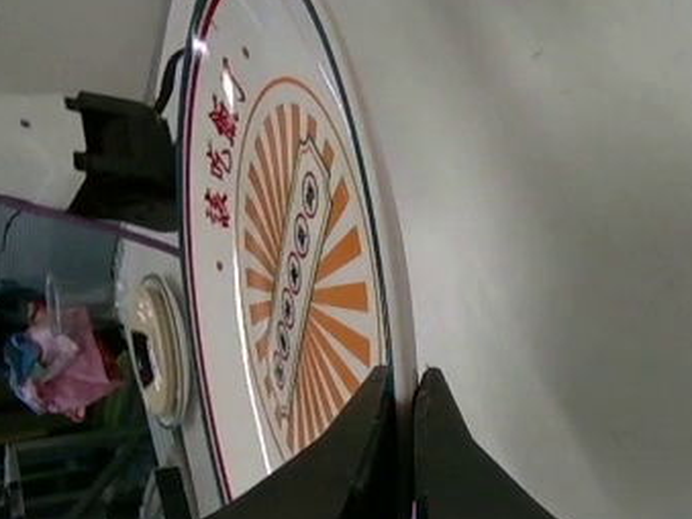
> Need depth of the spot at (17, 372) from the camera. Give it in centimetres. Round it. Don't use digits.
two hundred sixty centimetres
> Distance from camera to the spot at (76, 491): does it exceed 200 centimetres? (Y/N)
Y
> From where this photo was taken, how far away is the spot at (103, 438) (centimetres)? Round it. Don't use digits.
three hundred thirty-six centimetres
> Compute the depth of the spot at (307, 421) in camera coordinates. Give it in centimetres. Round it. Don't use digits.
twenty-one centimetres
